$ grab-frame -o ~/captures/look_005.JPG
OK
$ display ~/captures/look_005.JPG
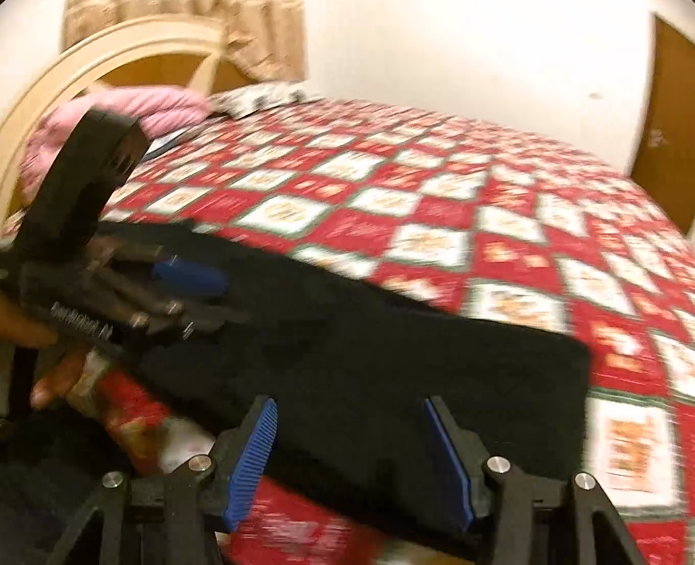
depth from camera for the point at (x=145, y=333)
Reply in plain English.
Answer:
Somewhere near 10.6 cm.
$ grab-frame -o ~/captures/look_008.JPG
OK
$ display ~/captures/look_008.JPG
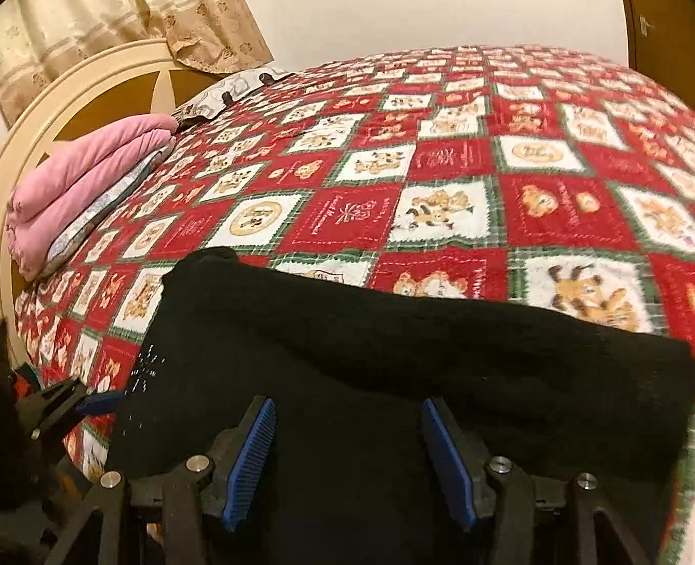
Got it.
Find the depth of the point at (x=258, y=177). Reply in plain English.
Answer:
I'd estimate 36.3 cm.
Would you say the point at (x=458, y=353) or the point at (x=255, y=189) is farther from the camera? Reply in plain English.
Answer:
It would be the point at (x=255, y=189).
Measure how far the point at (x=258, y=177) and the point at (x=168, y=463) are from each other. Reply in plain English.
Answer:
~32.8 cm
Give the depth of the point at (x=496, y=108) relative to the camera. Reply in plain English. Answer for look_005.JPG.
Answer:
Around 182.7 cm.
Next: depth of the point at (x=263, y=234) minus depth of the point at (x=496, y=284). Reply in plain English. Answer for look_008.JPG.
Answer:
Around 11.0 cm, I think.
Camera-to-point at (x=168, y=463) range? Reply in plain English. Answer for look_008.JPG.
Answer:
Its depth is about 12.2 cm.
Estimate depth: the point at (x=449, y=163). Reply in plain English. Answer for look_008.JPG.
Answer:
About 27.8 cm from the camera.
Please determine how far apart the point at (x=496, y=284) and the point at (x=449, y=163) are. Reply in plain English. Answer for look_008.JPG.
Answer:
approx 16.7 cm
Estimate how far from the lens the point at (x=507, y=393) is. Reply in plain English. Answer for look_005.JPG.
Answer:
15.6 cm.
